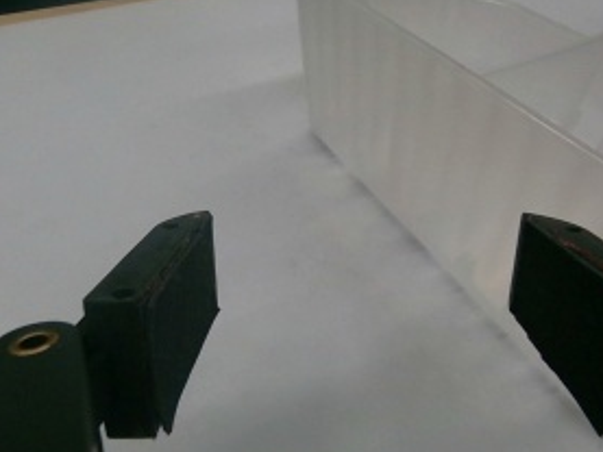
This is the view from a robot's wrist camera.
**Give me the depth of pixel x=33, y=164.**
Estimated at 25.0 cm.

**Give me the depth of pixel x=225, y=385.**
Estimated at 16.8 cm.

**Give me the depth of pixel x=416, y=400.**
Estimated at 16.3 cm.

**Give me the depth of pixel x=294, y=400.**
Estimated at 16.4 cm.

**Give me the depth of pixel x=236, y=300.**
Estimated at 19.2 cm.

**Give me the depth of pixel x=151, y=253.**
Estimated at 7.8 cm.

